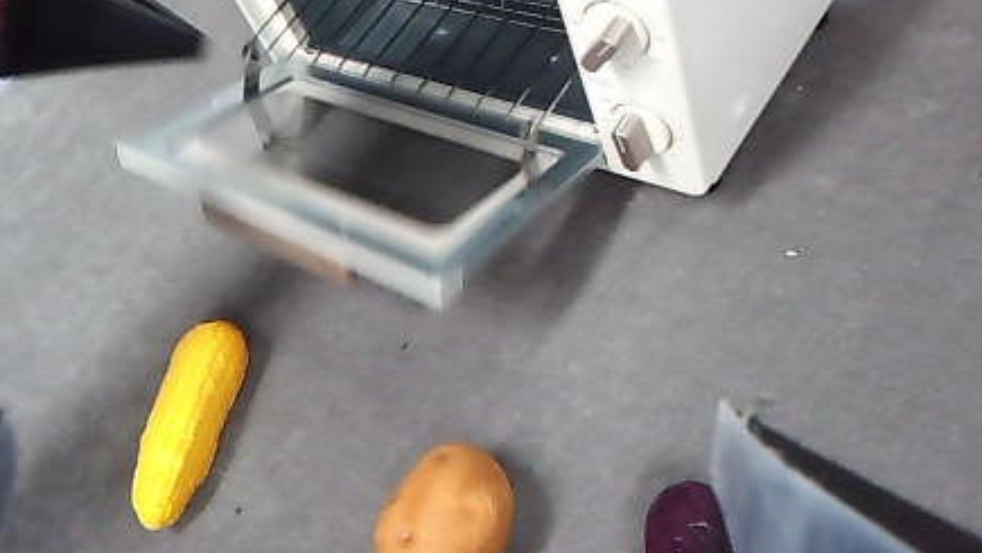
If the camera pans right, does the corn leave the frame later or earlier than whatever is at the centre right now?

earlier

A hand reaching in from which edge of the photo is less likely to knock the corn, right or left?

right

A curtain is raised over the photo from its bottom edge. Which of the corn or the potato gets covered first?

the potato

